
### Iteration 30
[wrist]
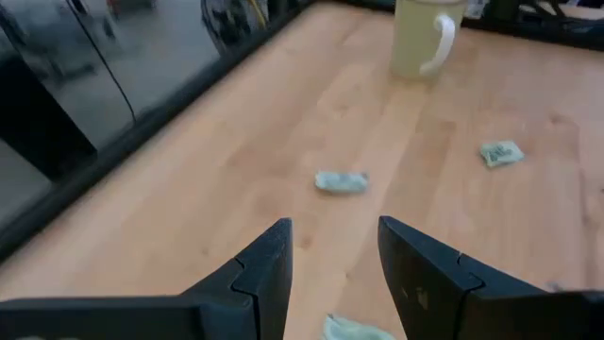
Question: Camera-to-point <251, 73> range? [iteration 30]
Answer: Somewhere near 501 millimeters.


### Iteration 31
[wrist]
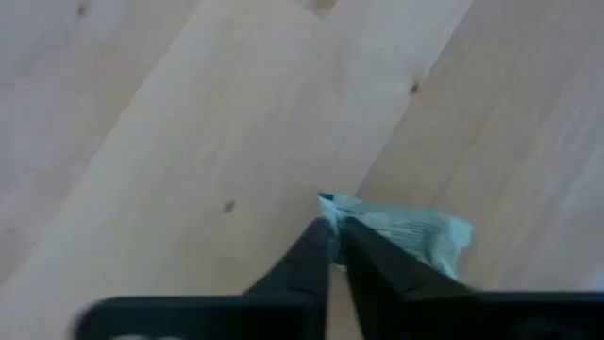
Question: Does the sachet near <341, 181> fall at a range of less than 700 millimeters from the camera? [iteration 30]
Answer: yes

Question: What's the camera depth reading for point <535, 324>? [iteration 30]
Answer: Approximately 42 millimeters.

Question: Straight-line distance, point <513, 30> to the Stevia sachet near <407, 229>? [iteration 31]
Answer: The distance is about 93 millimeters.

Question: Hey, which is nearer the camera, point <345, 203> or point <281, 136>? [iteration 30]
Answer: It's point <345, 203>.

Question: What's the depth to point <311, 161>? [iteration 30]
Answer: It's 371 millimeters away.

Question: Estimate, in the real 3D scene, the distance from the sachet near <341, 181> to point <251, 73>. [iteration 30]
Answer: roughly 266 millimeters

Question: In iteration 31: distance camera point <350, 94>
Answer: That's 118 millimeters.

